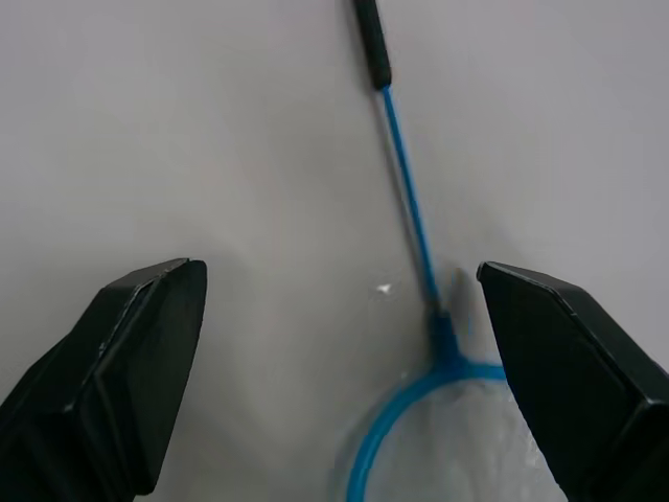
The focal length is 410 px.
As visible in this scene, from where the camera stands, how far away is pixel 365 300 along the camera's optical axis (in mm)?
104

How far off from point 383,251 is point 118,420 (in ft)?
0.224

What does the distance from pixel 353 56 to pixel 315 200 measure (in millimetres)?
38

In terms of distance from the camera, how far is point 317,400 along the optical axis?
0.097 metres

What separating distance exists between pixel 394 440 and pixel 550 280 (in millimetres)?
53

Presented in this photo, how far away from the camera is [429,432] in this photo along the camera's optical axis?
0.328 ft

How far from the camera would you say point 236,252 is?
0.098 m

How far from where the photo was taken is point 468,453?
99mm

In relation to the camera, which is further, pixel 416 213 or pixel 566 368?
pixel 416 213

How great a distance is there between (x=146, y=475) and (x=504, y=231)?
96 mm

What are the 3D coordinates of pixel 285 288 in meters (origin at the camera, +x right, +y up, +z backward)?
(-0.011, -0.009, -0.099)

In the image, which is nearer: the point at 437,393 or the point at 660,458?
the point at 660,458

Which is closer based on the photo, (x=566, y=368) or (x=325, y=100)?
(x=566, y=368)

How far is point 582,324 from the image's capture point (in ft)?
0.213

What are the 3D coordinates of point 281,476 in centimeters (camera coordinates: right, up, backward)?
(-1.1, -5.1, -9.1)

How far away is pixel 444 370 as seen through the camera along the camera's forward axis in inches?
4.03

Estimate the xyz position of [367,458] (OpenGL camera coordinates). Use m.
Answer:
(0.008, -0.050, -0.097)

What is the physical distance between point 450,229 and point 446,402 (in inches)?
1.71

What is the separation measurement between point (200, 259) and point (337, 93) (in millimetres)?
53

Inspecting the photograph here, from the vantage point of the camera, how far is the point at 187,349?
0.082 m

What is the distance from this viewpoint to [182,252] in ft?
0.314
